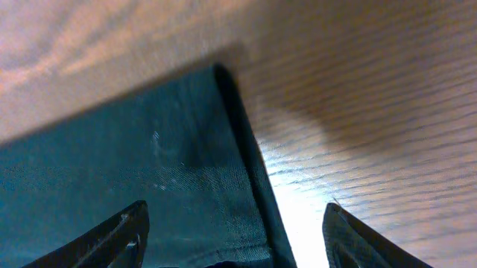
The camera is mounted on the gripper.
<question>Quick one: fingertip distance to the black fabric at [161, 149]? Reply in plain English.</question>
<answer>My estimate: 76 mm.</answer>
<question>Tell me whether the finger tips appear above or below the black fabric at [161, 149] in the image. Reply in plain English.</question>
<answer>In the image, the finger tips are below the black fabric at [161, 149].</answer>
